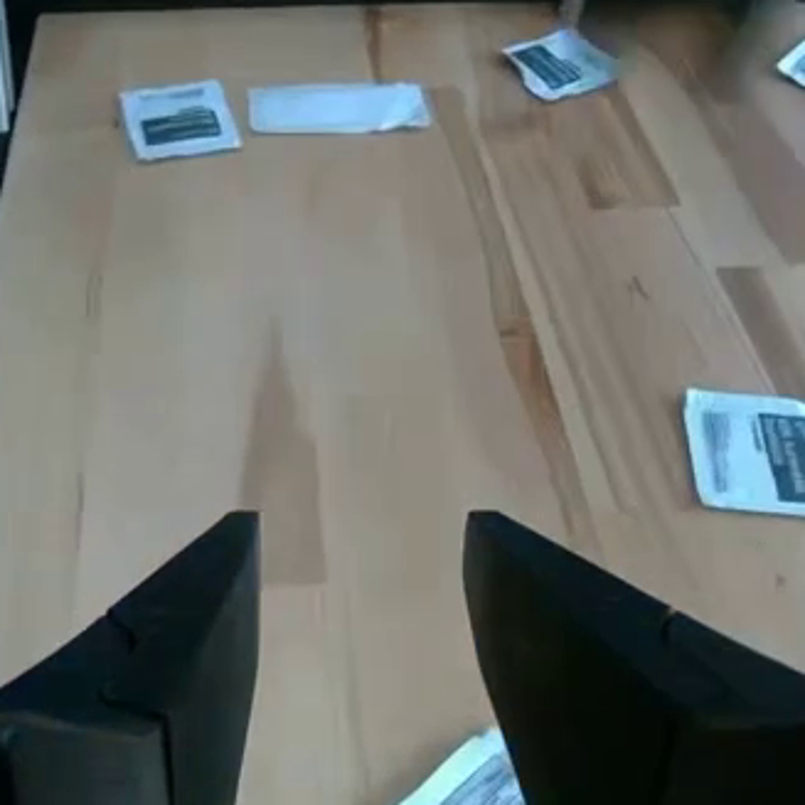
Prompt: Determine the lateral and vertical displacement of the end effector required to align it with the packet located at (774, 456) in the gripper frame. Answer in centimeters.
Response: right 16.2 centimeters; down 6.3 centimeters

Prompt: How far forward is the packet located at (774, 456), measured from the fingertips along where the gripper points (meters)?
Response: approximately 0.167 meters

